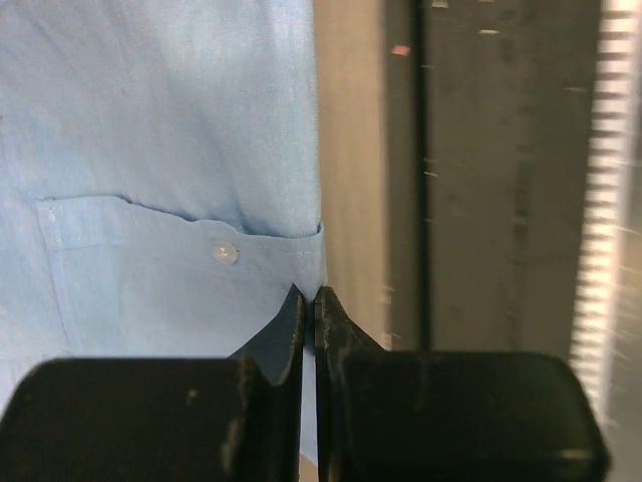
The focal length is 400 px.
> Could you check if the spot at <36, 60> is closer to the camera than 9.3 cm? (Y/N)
N
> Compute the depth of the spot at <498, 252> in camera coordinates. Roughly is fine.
~25 cm
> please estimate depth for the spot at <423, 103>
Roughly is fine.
~23 cm
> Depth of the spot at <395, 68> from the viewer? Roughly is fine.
~23 cm
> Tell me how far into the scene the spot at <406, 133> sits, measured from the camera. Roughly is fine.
~24 cm
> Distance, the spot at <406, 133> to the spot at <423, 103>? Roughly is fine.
~2 cm
